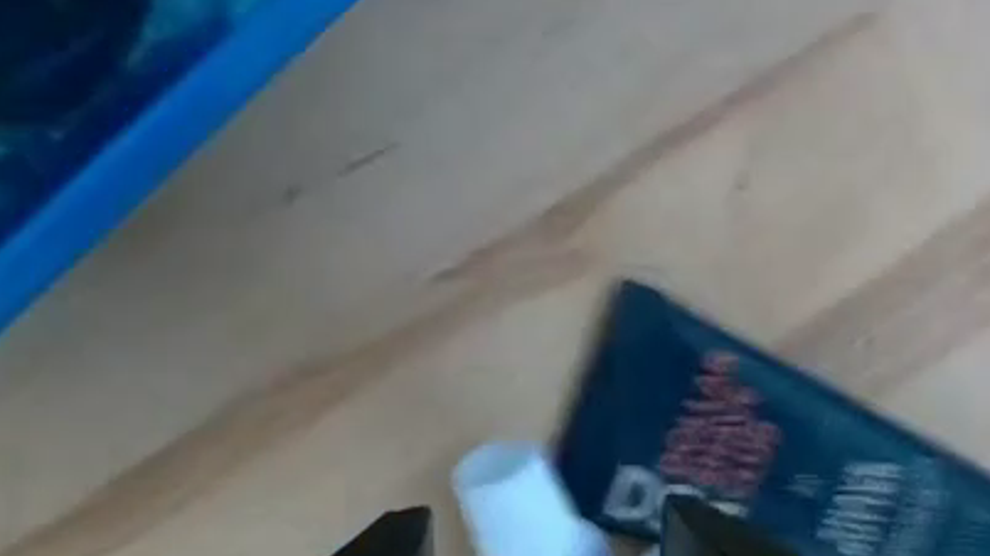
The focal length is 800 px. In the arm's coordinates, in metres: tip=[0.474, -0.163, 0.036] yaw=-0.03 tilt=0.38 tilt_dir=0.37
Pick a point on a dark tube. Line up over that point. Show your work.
Dark tube: at (833, 488)
Spot straight below the gripper: (495, 485)
Offset right in the image ~ 0.066 m
Offset up in the image ~ -0.007 m
Image right, in the arm's axes = (cos(yaw), sin(yaw)) = (cos(-0.03), sin(-0.03)) = (1.000, -0.030)
Image up, in the arm's axes = (-sin(yaw), cos(yaw)) = (0.030, 1.000)
Move = offset right * image right + offset up * image up = 0.066 * (1.000, -0.030) + (-0.007) * (0.030, 1.000) = (0.066, -0.009) m
New position = tip + move = (0.474, -0.163) + (0.066, -0.009) = (0.540, -0.172) m
Length of the move = sqrt(0.066**2 + (-0.009)**2) = 0.067 m
Lined up already (within 0.02 m)? 0.067 >= 0.02, so no
